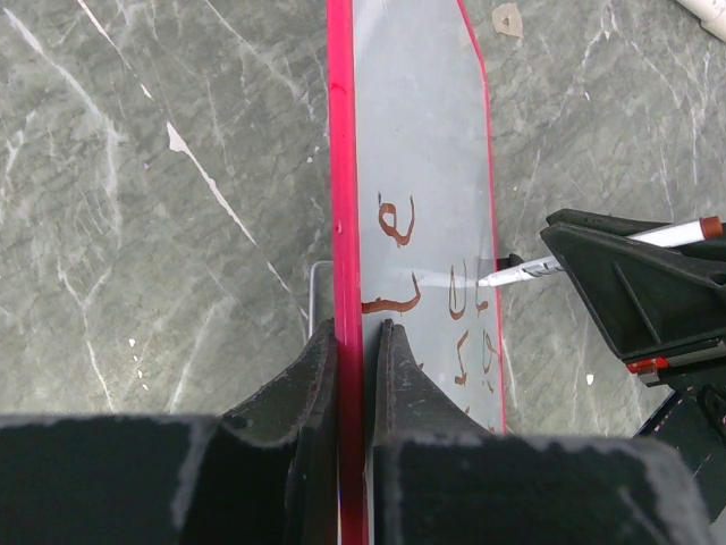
In terms of depth, which comes first from the camera: the surface at (583, 312) or the surface at (70, 159)?
Answer:
I'd say the surface at (70, 159).
Who is nearer to the camera, the surface at (82, 401) or the surface at (597, 132)?
Answer:
Looks like the surface at (82, 401).
What distance separates the surface at (197, 378) from the camera?
Answer:
The camera is 329 mm from the surface at (197, 378).
Can you tell if the surface at (685, 118) is more than 900 mm away from the camera?
Answer:
no
Say the depth of the surface at (506, 418).
Answer:
Estimated at 396 mm.
What is the distance between the surface at (583, 312) and the surface at (506, 418), measured point to point?
Answer:
It's about 120 mm.
